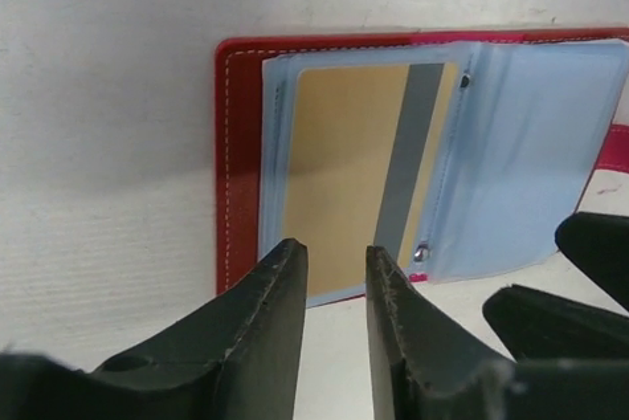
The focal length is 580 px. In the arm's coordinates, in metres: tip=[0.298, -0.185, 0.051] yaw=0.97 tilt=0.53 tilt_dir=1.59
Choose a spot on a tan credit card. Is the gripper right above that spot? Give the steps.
Tan credit card: pixel (370, 109)
Where the gripper would land: (282, 180)
Error right in the picture ≈ 0.029 m
Error up in the picture ≈ 0.020 m
Picture right, in the arm's axes = (cos(yaw), sin(yaw)) = (cos(0.97), sin(0.97)) = (0.565, 0.825)
Picture up, in the arm's axes = (-sin(yaw), cos(yaw)) = (-0.825, 0.565)
Move = error right × picture right + error up × picture up = 0.029 × (0.565, 0.825) + 0.020 × (-0.825, 0.565) = (0.000, 0.035) m
Target = tip + move = (0.298, -0.185) + (0.000, 0.035) = (0.298, -0.150) m
Length of the move = √(0.000² + 0.035²) = 0.035 m
Lined up (within 0.02 m)? 0.035 ≥ 0.02, so no
